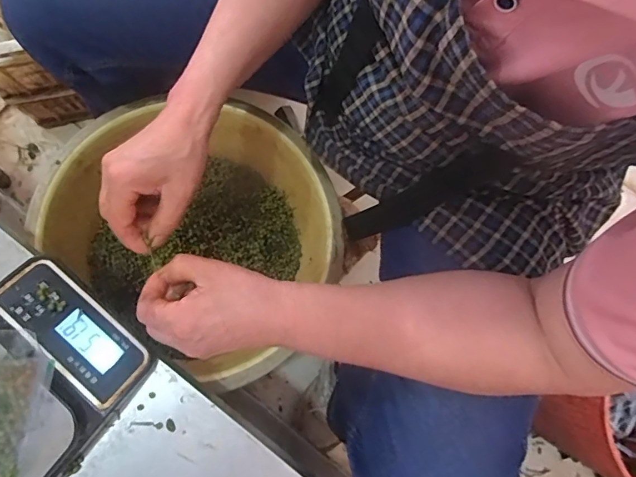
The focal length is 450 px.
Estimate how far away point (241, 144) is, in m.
0.519
